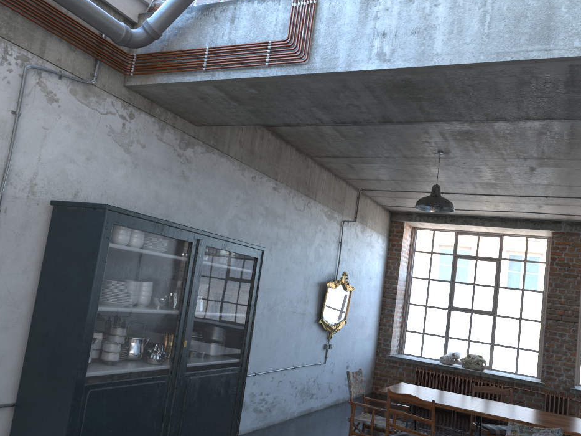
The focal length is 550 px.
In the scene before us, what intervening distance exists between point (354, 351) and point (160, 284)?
680 cm

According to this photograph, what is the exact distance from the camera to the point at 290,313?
315 inches

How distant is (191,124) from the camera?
5.68 m

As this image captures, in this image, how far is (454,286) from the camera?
39.7ft

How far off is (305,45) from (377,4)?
575 millimetres

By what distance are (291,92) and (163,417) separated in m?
2.90

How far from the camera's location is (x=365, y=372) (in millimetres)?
11250

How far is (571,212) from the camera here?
9.67 metres

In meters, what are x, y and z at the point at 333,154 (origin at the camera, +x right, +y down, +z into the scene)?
(0.61, -0.92, 7.97)

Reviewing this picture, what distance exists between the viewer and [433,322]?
12178 mm

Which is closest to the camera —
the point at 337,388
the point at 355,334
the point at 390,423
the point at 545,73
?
the point at 545,73

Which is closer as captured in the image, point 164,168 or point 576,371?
point 164,168

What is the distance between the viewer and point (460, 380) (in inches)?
425

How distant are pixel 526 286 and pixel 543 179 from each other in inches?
173

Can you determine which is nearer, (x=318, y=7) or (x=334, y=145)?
(x=318, y=7)

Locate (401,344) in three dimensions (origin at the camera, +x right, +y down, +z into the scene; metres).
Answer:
(2.48, 2.81, 12.30)

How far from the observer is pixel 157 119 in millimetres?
5211

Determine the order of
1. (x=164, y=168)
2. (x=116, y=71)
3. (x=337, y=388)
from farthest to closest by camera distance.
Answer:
(x=337, y=388) > (x=164, y=168) > (x=116, y=71)

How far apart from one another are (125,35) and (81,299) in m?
2.09

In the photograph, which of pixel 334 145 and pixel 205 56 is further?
pixel 334 145

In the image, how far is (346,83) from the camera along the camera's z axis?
407 centimetres

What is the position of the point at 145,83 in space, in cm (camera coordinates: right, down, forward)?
(-123, -114, 469)

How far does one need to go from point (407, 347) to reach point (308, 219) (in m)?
5.44
